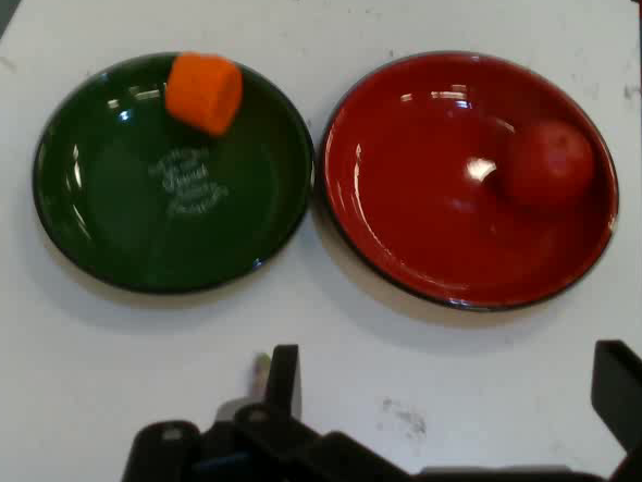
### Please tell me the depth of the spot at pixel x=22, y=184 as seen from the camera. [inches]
22 in

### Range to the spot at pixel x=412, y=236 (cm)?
54 cm

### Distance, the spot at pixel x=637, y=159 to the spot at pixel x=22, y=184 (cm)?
53 cm

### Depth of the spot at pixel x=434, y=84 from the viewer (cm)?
59 cm

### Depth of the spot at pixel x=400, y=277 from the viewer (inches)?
20 in

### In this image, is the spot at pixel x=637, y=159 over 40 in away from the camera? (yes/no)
no

